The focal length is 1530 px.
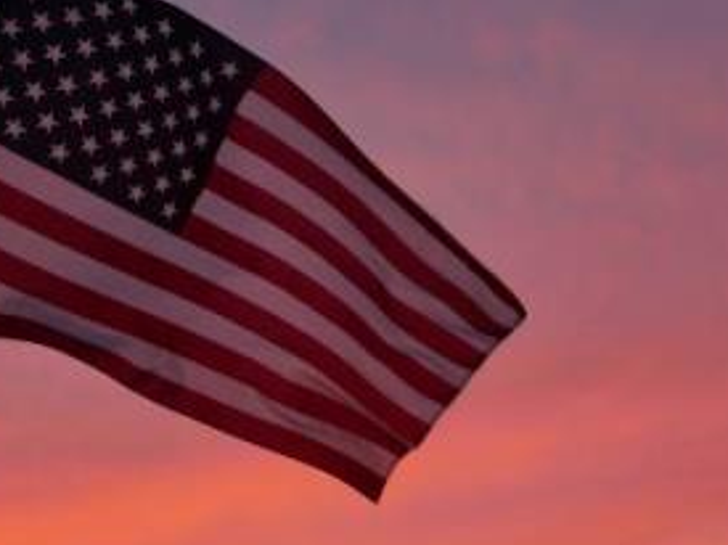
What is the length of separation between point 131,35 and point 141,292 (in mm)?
1220

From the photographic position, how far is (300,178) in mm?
8009

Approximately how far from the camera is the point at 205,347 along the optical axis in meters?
7.58

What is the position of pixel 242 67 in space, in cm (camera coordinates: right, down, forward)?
(-60, -102, 782)

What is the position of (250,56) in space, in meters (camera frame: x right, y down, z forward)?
(-0.56, -1.08, 7.85)

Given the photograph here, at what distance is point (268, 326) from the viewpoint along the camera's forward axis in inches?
307

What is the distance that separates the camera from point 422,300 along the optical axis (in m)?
8.71

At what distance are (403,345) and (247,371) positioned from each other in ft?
4.03

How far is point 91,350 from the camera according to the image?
286 inches

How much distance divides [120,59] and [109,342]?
1334 millimetres

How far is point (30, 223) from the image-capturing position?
7.13 metres

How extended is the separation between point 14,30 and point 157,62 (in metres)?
0.68

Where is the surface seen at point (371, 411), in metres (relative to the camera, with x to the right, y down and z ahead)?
(0.04, 0.75, 8.36)

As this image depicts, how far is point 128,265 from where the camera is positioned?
24.2 ft

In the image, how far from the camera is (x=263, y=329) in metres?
7.78

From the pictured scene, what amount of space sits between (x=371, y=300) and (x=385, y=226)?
0.41 m

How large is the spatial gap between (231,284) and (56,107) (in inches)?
46.7

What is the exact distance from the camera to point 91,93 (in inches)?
290

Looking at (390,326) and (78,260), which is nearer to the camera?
(78,260)
